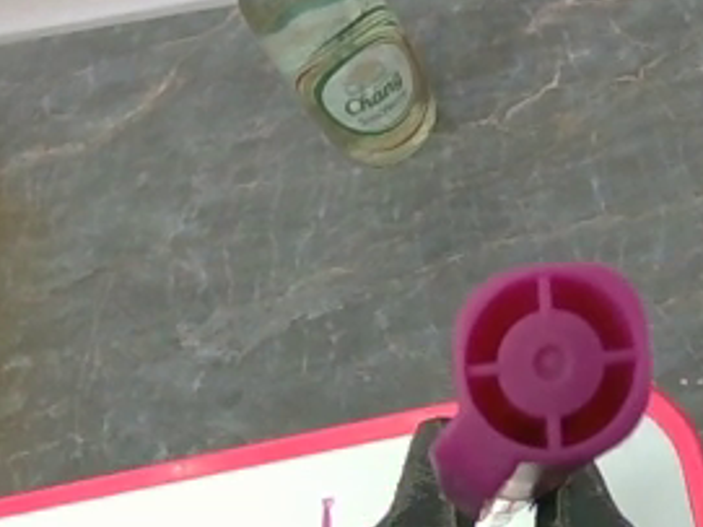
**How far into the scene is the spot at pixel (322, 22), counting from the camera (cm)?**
Depth: 49.4 centimetres.

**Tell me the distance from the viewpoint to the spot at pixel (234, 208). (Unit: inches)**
23.8 inches, roughly.

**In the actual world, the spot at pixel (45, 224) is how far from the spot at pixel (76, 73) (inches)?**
About 5.4 inches, straight-line.

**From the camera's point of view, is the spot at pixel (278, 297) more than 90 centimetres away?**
no

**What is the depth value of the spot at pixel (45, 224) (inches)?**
Roughly 26.7 inches.

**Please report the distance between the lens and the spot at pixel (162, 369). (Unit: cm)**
Depth: 56.0 centimetres.

